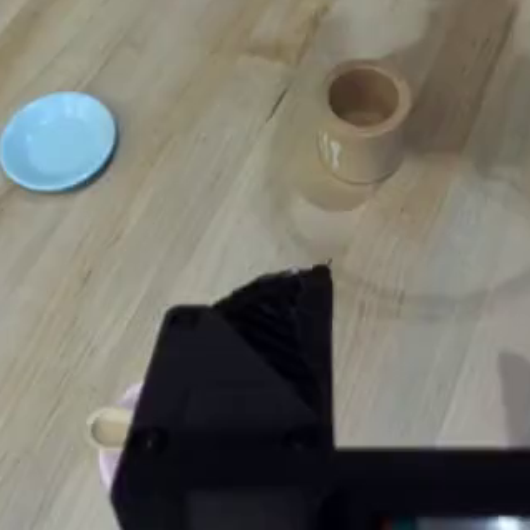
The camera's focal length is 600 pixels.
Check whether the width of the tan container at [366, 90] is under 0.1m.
yes
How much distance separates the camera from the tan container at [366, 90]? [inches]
Depth: 15.2in.
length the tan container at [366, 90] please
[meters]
About 0.078m.
